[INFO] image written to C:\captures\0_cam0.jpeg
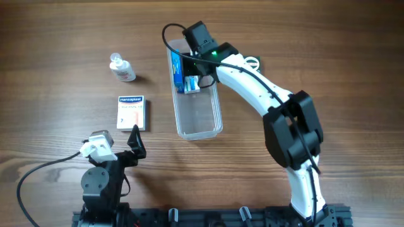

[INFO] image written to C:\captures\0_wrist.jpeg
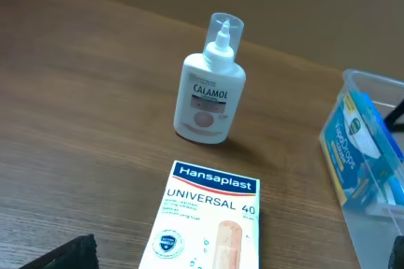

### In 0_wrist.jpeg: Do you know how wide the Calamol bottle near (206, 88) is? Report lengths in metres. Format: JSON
{"result_m": 0.062}

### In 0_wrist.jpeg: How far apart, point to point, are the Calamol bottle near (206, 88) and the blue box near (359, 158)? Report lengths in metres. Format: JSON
{"result_m": 0.174}

